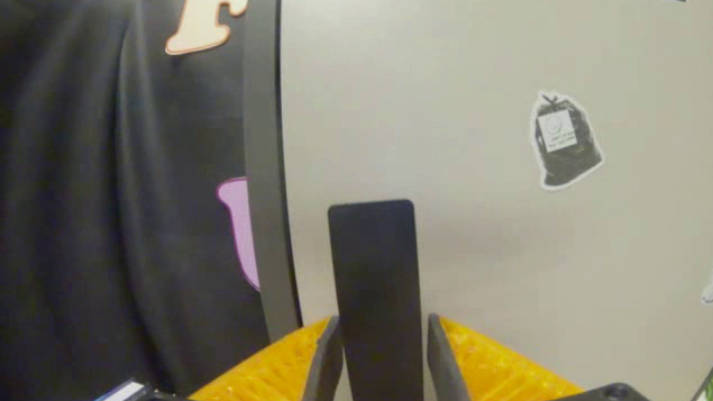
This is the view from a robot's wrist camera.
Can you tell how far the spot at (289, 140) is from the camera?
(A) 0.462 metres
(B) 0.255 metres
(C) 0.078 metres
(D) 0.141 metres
(D)
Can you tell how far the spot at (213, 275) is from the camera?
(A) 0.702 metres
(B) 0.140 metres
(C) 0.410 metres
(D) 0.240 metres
(A)
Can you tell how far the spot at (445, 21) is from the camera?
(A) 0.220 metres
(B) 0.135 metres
(B)
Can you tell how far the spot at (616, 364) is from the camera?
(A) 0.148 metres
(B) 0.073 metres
(A)
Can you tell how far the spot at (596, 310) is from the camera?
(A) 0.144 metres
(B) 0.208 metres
(A)
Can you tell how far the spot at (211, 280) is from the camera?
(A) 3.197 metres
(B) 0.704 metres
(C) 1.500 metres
(B)
